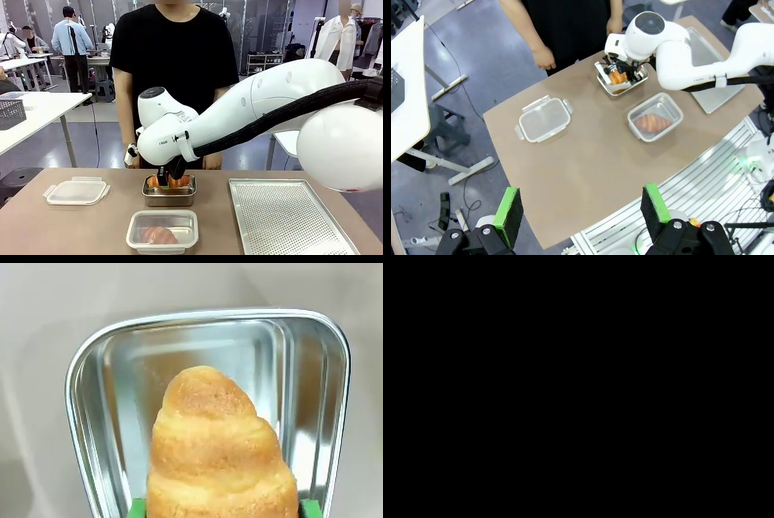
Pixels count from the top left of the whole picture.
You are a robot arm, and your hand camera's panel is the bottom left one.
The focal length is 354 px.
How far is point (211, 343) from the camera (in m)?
0.196
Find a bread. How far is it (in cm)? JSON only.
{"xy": [221, 487], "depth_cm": 11.0}
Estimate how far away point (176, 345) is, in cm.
19.0
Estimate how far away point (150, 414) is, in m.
0.202
